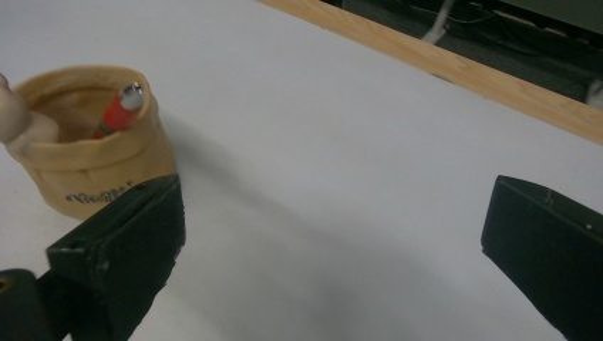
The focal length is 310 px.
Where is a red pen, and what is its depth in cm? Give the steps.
Location: (124, 107)
Edges: (108, 134), (138, 84)
Apparent size = √((138 - 108)² + (134 - 84)²) = 58 px
True size ≈ 3.1 cm
Depth = focal length · true size / apparent size = 310 · 3.1 / 58 = 16.6 cm
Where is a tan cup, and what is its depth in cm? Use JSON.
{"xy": [83, 169], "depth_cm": 16.5}
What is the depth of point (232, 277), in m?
0.199
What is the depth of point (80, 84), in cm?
19.4
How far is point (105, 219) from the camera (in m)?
0.065
